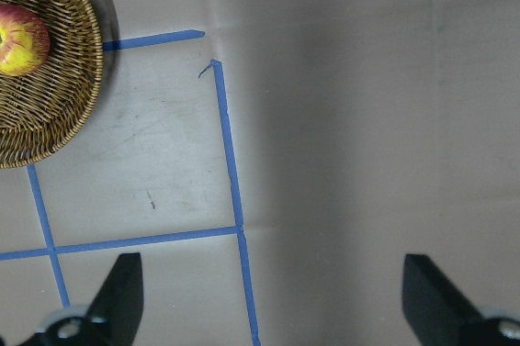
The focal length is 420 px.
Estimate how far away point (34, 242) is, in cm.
52.7
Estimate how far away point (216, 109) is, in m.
0.48
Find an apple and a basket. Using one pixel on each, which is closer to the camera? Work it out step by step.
Apple: pixel (6, 36), depth ≈ 40.2 cm
Basket: pixel (10, 121), depth ≈ 48.6 cm
Depths: 40.2 < 48.6
Closer to the camera: apple
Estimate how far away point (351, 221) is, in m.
0.51
